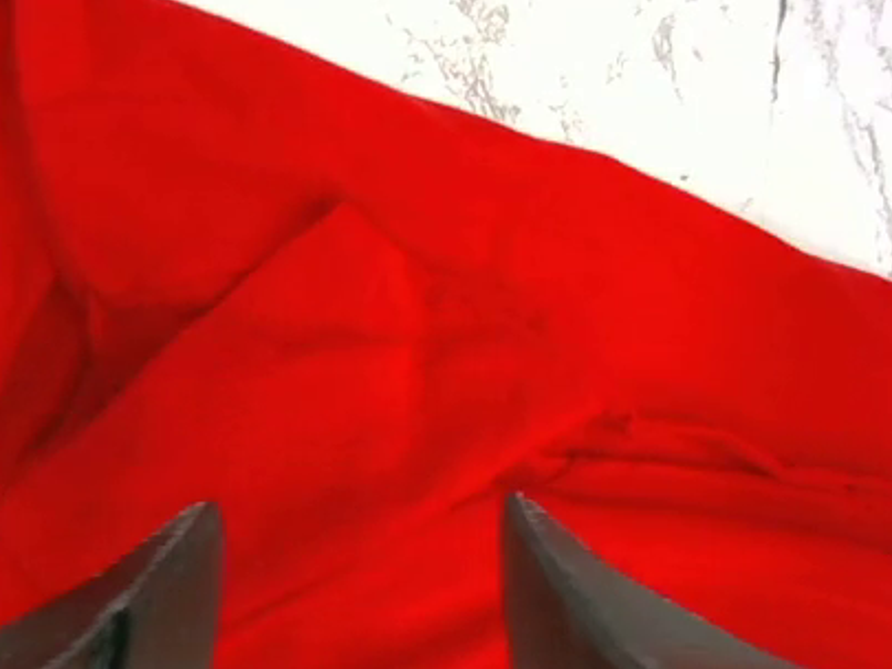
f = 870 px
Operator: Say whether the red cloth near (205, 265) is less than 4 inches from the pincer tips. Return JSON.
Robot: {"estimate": false}
